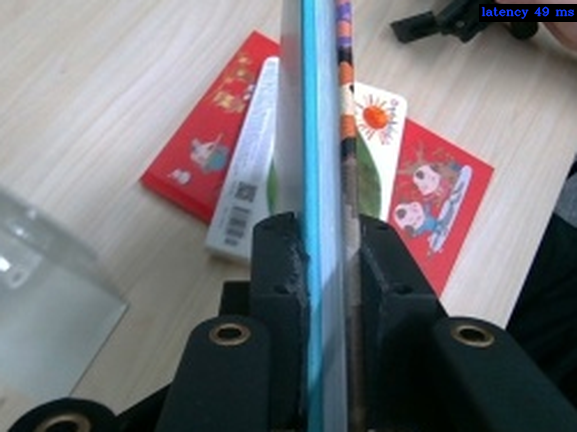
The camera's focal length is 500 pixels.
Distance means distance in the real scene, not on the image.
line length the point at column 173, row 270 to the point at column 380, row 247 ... 29.8 cm
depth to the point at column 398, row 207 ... 41.0 cm
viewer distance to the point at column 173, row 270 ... 37.1 cm
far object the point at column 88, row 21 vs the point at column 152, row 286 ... The point at column 88, row 21
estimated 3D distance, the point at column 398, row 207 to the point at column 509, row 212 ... 10.6 cm
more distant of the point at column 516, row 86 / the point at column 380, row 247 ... The point at column 516, row 86
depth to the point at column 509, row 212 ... 43.9 cm
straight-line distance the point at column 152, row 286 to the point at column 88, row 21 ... 24.3 cm
